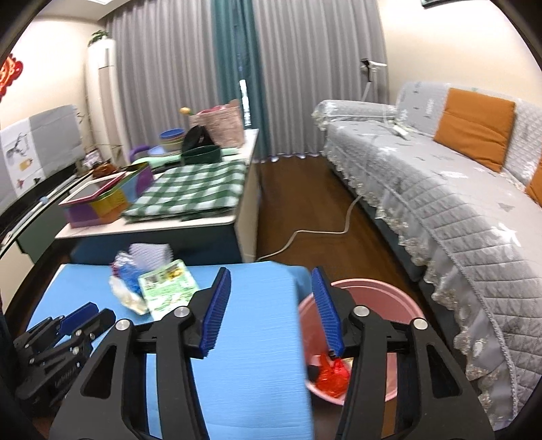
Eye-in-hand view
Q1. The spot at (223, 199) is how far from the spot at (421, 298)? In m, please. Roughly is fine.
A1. 0.73 m

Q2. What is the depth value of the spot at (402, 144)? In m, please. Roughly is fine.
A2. 0.77 m

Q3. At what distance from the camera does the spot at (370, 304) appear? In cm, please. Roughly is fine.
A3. 38 cm

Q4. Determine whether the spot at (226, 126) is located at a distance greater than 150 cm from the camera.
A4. No

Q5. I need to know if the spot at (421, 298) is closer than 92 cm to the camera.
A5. Yes

